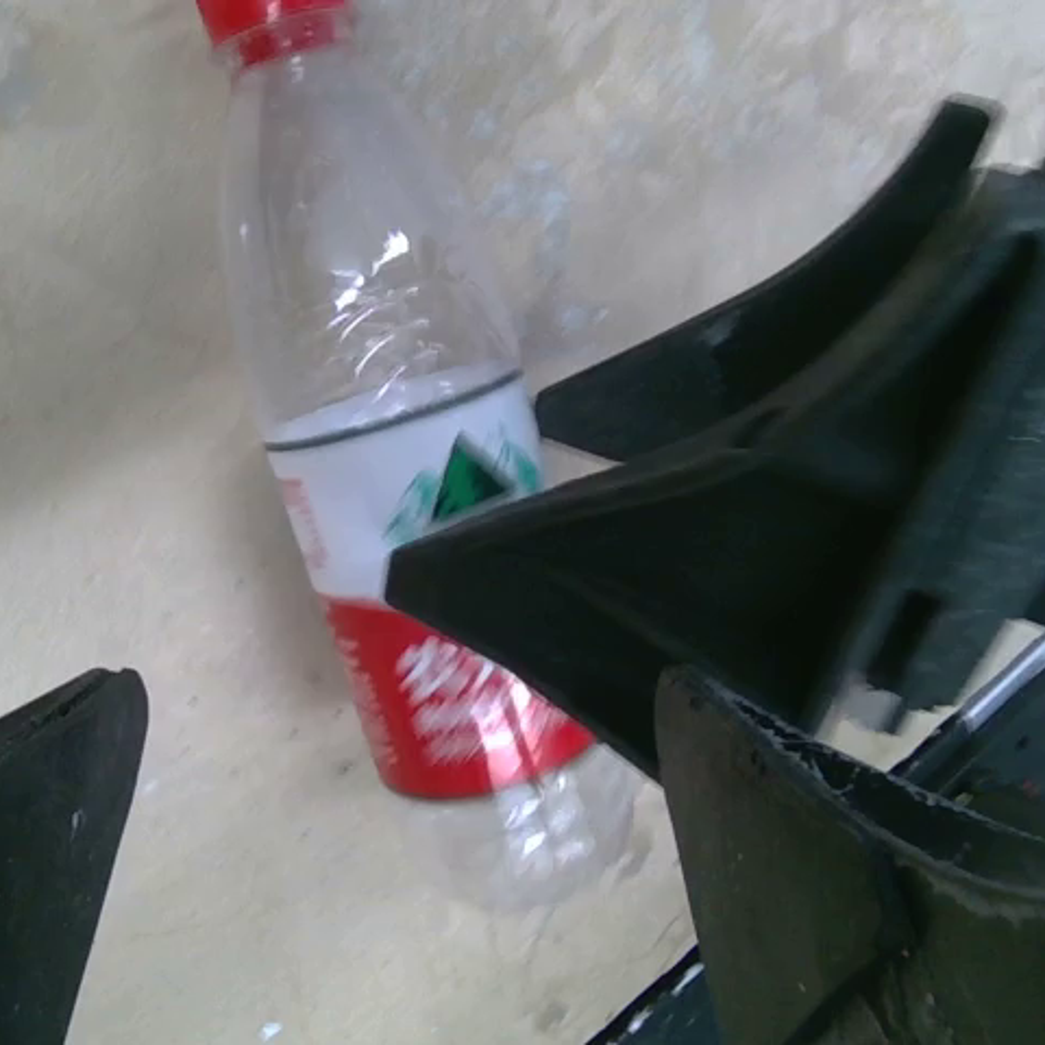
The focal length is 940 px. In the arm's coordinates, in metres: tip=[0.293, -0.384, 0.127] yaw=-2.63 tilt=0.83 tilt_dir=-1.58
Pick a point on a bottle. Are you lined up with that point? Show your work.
Bottle: at (371, 314)
Going straight down, the gripper lands at: (207, 566)
Error right in the picture ≈ 0.020 m
Error up in the picture ≈ 0.061 m
Picture right, in the arm's axes = (cos(yaw), sin(yaw)) = (cos(-2.63), sin(-2.63)) = (-0.872, -0.490)
Picture up, in the arm's axes = (-sin(yaw), cos(yaw)) = (0.490, -0.872)
Move = error right * picture right + error up * picture up = 0.020 * (-0.872, -0.490) + 0.061 * (0.490, -0.872) = (0.012, -0.063) m
New position = tip + move = (0.293, -0.384) + (0.012, -0.063) = (0.305, -0.447) m
Distance to move = sqrt(0.012^2 + (-0.063)^2) = 0.064 m
Lined up (within 0.02 m)? 0.064 >= 0.02, so no
